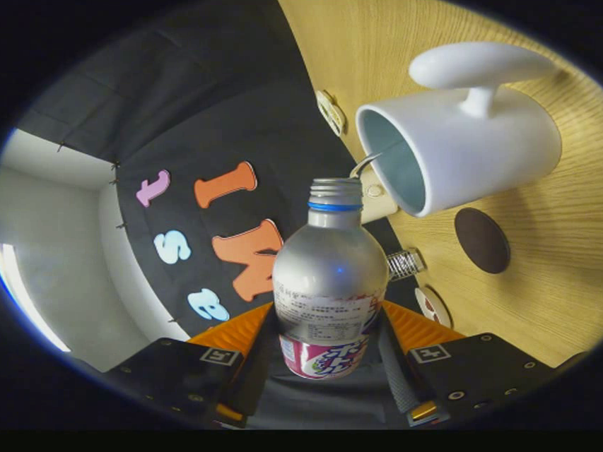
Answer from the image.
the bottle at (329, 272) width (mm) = 57
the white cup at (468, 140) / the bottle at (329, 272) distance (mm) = 90
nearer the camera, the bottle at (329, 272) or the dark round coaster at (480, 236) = bottle
